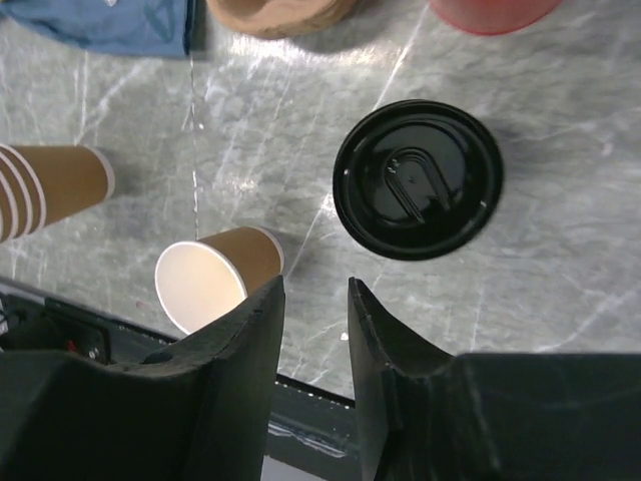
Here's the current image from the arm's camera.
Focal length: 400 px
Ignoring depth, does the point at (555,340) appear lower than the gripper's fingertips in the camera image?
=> Yes.
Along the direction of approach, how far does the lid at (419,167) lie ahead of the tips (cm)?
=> 9.2 cm along the approach axis.
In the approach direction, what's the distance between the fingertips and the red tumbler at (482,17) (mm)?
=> The red tumbler at (482,17) is 198 mm ahead.
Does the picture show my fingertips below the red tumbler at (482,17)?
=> Yes.
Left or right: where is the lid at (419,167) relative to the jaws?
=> Looks like right.
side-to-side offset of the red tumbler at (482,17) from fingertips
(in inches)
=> Maybe 4.2 in right.
